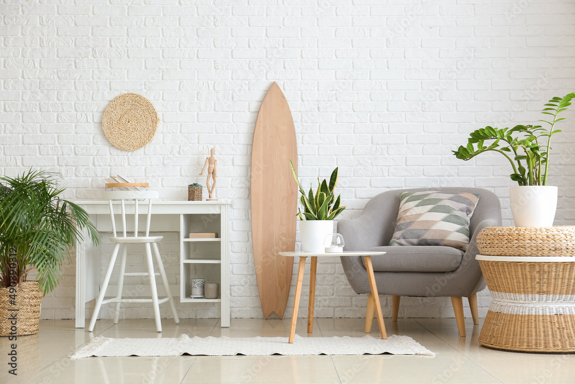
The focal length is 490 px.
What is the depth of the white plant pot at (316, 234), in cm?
233.0
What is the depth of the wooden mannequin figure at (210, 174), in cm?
300.0
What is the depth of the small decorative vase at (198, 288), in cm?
284.8
